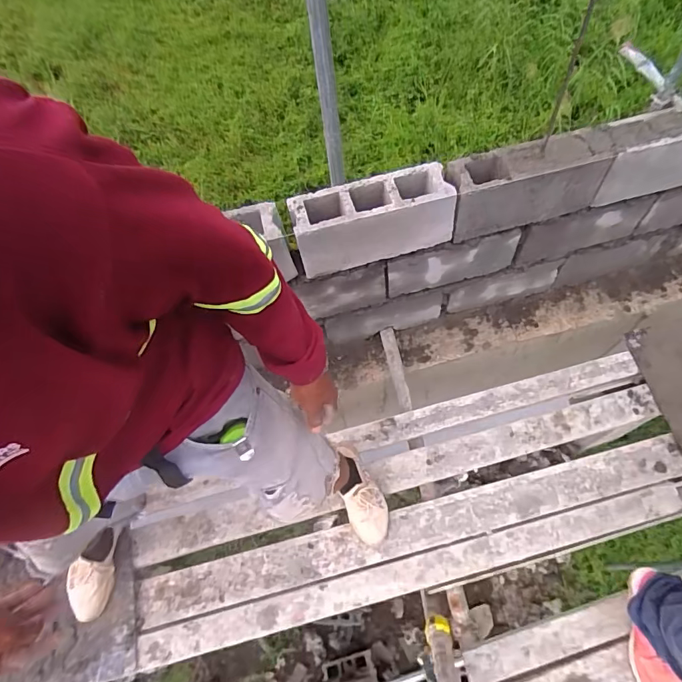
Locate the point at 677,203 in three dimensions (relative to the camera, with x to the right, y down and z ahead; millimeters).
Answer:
(1129, -464, 1401)

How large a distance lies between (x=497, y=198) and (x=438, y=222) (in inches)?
6.50

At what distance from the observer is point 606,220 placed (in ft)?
4.481

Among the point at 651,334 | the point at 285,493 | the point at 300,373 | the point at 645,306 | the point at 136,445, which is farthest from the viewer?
the point at 645,306

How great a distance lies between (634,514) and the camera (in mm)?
1305

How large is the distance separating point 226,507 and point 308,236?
858 mm

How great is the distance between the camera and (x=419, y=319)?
5.449ft

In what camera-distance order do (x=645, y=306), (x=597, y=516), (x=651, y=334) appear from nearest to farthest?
(x=597, y=516), (x=651, y=334), (x=645, y=306)

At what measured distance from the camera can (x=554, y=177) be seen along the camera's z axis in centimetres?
111.5

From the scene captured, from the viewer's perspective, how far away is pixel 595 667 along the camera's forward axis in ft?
3.853

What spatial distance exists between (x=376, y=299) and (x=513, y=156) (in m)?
0.584

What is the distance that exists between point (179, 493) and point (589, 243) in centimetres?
159.1

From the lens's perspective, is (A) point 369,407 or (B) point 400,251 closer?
(B) point 400,251

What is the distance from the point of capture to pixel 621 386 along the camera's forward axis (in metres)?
1.455

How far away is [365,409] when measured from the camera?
186.8 centimetres

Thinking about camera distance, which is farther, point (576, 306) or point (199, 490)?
point (576, 306)

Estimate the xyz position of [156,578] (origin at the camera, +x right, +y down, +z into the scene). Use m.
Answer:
(-0.523, 0.670, 1.337)

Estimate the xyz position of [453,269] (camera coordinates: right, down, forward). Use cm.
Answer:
(36.2, -23.5, 140.4)

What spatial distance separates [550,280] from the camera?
165.6cm

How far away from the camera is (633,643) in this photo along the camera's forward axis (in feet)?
3.730

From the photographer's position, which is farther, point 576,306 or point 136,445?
point 576,306

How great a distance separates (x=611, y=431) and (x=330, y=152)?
1.286 m

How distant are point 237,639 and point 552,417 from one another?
111.9 centimetres
